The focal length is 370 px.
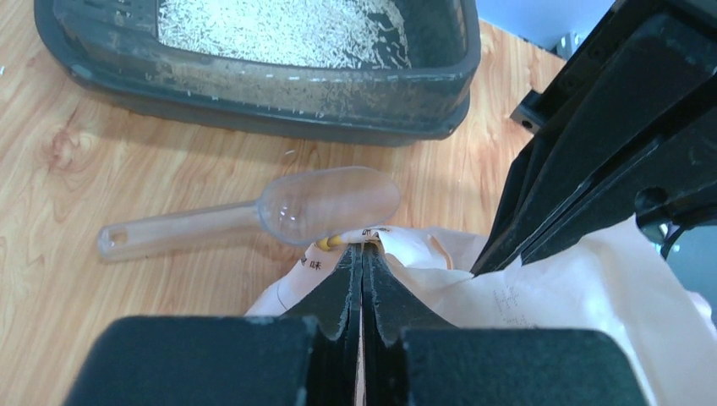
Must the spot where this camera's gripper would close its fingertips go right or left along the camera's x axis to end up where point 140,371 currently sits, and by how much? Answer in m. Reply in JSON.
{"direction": "left", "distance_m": 0.018}

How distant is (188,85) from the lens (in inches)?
10.24

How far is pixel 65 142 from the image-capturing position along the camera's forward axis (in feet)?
0.930

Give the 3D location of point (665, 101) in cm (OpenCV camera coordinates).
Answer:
(9.1, -3.2, 10.9)

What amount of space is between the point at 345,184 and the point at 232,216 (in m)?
0.121

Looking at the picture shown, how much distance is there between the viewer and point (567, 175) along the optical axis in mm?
138

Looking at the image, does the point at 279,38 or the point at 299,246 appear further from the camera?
the point at 279,38

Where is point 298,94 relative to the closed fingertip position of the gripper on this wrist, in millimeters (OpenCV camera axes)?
(-49, -103, 128)

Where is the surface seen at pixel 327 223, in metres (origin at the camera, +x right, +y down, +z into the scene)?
(-0.035, 0.016, 0.340)

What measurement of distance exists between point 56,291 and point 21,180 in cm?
8.7

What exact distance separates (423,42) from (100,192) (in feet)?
1.210

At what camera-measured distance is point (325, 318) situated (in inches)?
2.97

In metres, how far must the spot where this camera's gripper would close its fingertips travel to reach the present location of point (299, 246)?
0.184

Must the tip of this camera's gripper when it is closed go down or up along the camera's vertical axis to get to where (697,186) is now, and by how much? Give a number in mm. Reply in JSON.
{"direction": "up", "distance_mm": 24}

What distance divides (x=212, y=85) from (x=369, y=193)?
6.75 inches

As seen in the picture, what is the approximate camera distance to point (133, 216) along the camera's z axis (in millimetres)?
284

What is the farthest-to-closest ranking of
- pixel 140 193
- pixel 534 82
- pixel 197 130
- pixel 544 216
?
pixel 534 82
pixel 197 130
pixel 140 193
pixel 544 216

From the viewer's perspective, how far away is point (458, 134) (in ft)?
1.441

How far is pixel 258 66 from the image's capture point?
262 mm

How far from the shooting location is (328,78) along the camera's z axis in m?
0.272

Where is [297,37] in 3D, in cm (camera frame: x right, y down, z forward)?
(-7.2, -18.0, 38.9)

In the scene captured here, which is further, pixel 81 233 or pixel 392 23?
pixel 392 23

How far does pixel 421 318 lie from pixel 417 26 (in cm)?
45.0

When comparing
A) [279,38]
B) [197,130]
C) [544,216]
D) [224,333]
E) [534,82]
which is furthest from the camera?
[534,82]

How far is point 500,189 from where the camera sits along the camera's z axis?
434 millimetres

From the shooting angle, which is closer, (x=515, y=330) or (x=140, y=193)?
(x=515, y=330)

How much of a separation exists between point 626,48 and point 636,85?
1.2cm
